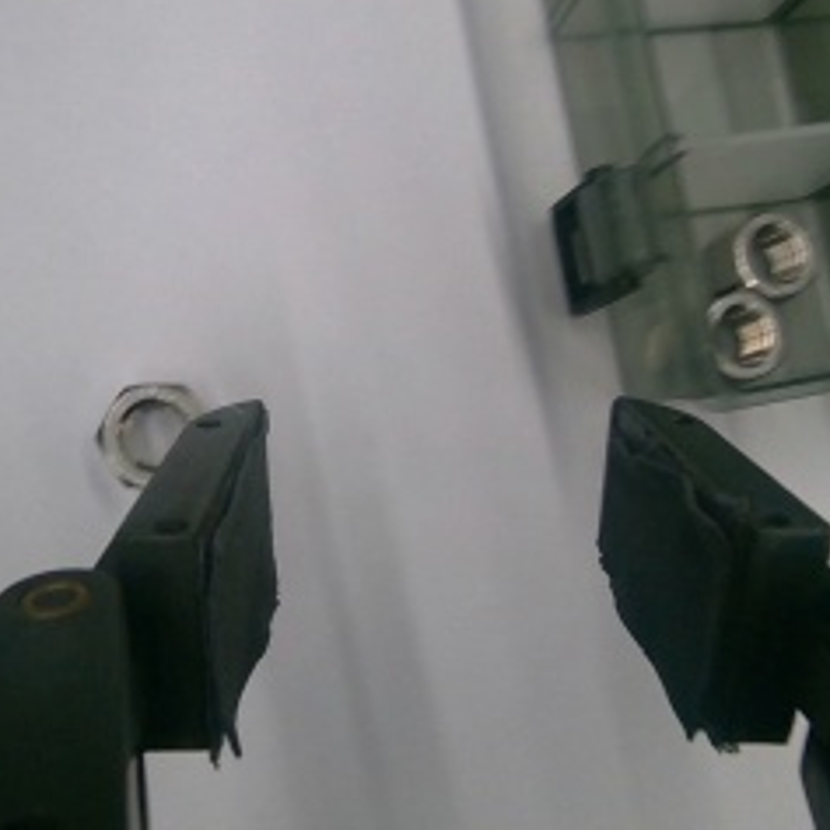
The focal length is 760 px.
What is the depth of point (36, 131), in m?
0.167
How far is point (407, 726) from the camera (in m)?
0.167
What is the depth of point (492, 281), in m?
0.180
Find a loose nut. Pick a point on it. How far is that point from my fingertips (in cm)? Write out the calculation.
Where the fingertips would meet: at (433, 453), depth ≈ 11.2 cm
Loose nut: at (141, 425), depth ≈ 16.3 cm
Forward = object depth − fingertip depth = 16.3 − 11.2 = 5.1 cm
Right of the fingertips ≈ -5.8 cm
Down from the fingertips ≈ -0.3 cm
Total distance = √(forward² + right² + down²) = √(5.1² + (-5.8)² + (-0.3)²) = 7.7 cm
